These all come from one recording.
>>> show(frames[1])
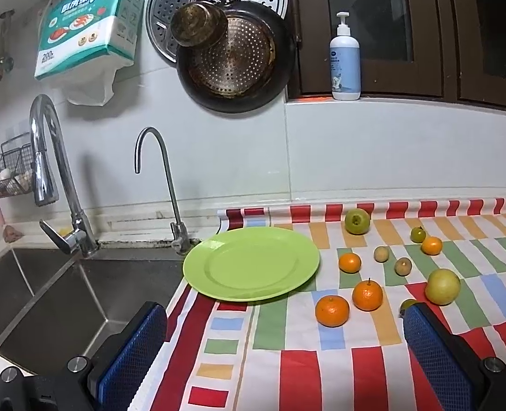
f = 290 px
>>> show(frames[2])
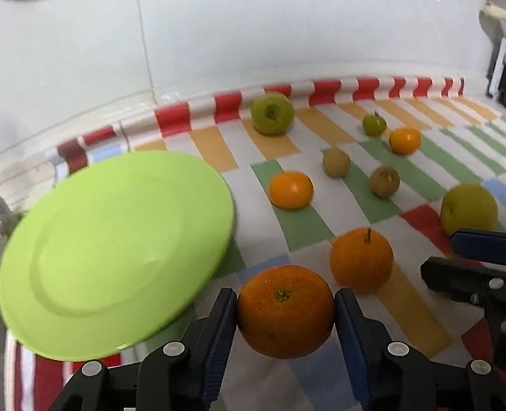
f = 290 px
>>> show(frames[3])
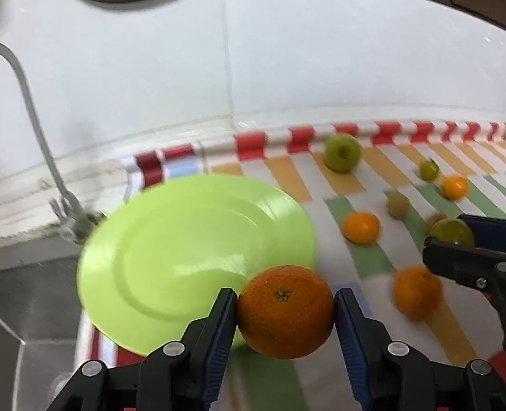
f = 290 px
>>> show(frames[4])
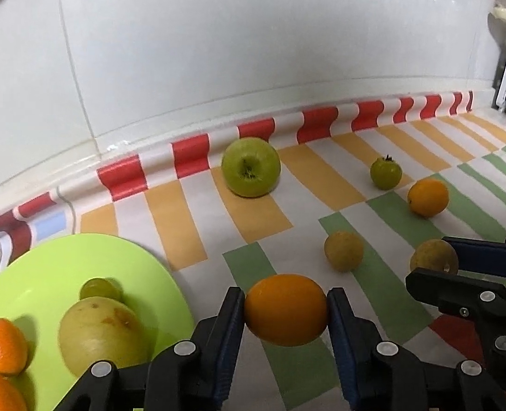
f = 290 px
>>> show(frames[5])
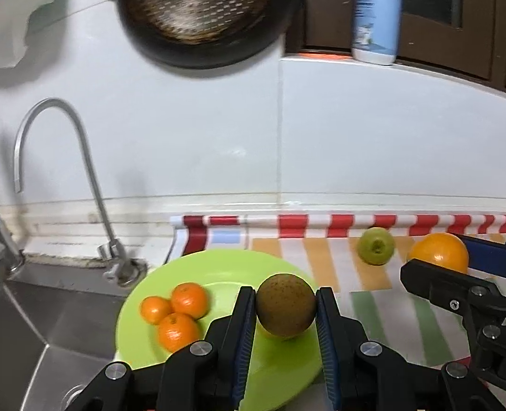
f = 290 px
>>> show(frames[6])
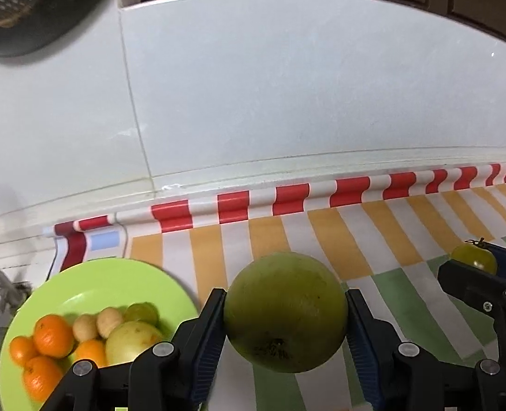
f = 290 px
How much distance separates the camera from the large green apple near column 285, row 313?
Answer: 8.9 centimeters.
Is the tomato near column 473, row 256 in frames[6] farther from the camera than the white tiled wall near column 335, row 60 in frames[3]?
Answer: No.
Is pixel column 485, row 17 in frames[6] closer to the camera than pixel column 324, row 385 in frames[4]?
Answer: No.
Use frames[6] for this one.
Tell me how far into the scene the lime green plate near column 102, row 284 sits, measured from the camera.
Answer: 25.0 centimeters.
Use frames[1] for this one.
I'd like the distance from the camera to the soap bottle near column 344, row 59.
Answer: 48.0 centimeters.
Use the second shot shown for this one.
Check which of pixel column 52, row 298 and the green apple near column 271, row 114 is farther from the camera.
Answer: The green apple near column 271, row 114.
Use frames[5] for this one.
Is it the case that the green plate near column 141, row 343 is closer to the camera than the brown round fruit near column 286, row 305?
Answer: No.
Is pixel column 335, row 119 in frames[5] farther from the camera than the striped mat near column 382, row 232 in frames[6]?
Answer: Yes.
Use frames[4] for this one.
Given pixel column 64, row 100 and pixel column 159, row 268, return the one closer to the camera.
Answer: Pixel column 159, row 268.
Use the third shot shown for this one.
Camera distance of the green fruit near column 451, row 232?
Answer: 13.6 centimeters.
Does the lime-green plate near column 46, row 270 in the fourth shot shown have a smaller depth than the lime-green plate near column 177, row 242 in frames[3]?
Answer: Yes.
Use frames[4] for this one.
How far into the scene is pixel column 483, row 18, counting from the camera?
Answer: 30.0 centimeters.
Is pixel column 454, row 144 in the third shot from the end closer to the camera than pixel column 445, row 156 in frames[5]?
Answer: Yes.
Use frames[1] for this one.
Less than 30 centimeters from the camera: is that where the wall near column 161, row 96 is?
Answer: No.
